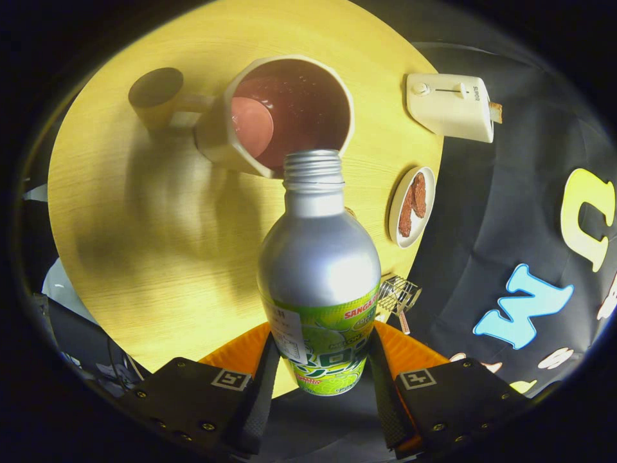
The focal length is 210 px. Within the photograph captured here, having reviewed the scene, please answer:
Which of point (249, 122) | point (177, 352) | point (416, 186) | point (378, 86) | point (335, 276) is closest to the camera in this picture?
point (335, 276)

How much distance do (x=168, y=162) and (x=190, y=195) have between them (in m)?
0.047

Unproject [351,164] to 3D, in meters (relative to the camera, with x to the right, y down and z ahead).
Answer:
(0.062, -0.116, 0.296)

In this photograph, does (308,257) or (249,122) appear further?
(249,122)

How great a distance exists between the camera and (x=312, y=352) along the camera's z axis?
0.092 m

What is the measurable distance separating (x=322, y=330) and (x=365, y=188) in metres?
0.293

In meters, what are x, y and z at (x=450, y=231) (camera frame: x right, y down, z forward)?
(0.438, -0.003, 0.545)

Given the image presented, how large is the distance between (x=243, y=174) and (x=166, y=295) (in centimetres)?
18.0

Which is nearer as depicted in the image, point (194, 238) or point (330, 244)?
point (330, 244)

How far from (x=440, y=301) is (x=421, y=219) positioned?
361mm

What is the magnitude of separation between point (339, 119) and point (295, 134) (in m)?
0.059

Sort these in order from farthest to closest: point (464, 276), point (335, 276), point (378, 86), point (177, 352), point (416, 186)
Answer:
1. point (464, 276)
2. point (416, 186)
3. point (378, 86)
4. point (177, 352)
5. point (335, 276)

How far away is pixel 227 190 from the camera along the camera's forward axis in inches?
8.02

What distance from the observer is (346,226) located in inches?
3.46

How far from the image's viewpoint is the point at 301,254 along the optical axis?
0.265 feet

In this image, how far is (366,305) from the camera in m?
0.088

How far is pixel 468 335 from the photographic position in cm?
48.1

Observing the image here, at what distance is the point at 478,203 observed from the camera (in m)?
0.470

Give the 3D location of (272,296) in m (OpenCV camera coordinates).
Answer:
(-0.016, 0.032, 0.087)

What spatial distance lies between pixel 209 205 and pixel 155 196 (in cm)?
6.0

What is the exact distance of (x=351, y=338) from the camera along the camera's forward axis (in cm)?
9.1

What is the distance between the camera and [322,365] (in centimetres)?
9.7
